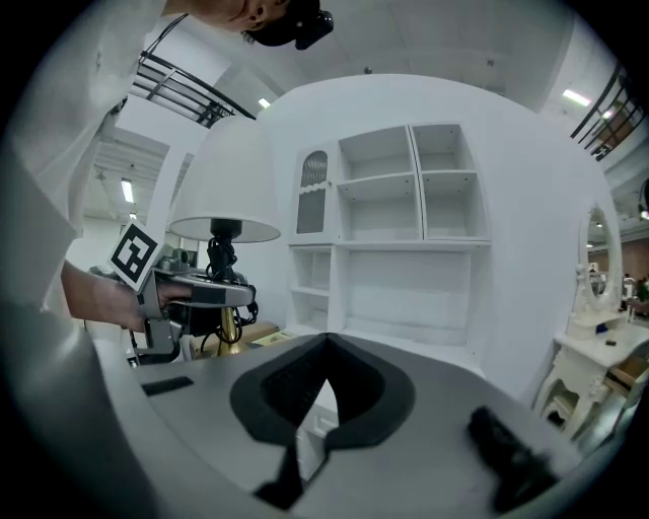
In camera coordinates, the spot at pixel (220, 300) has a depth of 15.4 cm.
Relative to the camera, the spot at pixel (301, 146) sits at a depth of 124.9 cm.
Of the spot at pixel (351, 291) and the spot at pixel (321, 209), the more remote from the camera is the spot at pixel (351, 291).
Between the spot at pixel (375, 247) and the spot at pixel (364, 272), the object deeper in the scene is the spot at pixel (364, 272).
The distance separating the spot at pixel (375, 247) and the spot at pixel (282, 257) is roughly 77.1 cm.
